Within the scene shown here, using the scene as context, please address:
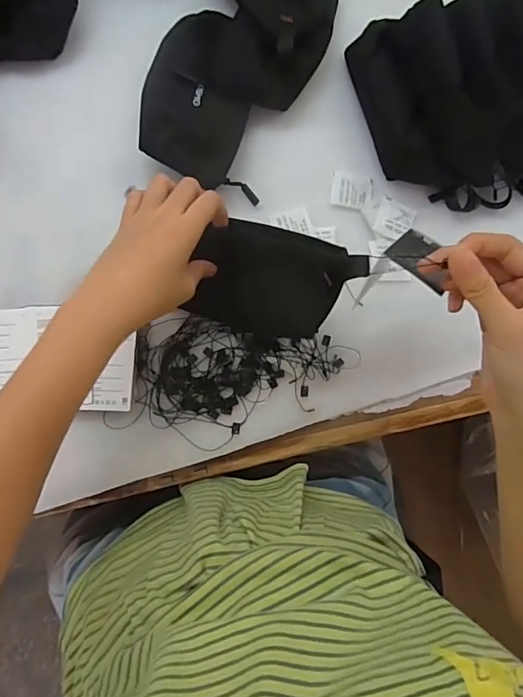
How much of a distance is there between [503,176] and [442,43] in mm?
146

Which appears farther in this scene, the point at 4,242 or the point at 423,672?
the point at 4,242

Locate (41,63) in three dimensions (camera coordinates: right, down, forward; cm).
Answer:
(-22.3, -29.2, 47.0)

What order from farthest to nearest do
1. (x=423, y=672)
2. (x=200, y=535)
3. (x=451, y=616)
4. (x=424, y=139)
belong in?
(x=424, y=139), (x=200, y=535), (x=451, y=616), (x=423, y=672)

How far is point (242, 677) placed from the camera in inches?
10.26

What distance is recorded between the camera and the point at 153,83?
444 mm

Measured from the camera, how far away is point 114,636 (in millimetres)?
380

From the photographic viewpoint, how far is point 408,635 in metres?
0.290

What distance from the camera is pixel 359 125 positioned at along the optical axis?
487 mm

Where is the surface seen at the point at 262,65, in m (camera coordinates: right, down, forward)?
(0.002, -0.289, 0.464)

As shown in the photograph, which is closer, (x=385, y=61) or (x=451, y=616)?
(x=451, y=616)

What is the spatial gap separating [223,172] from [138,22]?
0.645 ft

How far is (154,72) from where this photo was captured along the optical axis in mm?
445

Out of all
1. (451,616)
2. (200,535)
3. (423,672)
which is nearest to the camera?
(423,672)

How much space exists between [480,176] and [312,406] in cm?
29.8

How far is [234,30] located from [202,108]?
85 millimetres

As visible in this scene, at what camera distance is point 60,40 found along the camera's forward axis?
1.531 ft

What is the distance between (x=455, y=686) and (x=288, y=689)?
85 millimetres

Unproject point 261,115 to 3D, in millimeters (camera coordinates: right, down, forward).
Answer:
(0, -243, 476)

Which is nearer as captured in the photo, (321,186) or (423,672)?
(423,672)

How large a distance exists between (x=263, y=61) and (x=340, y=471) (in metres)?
0.438

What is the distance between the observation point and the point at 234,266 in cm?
42.9

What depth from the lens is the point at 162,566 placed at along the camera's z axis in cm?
39.1
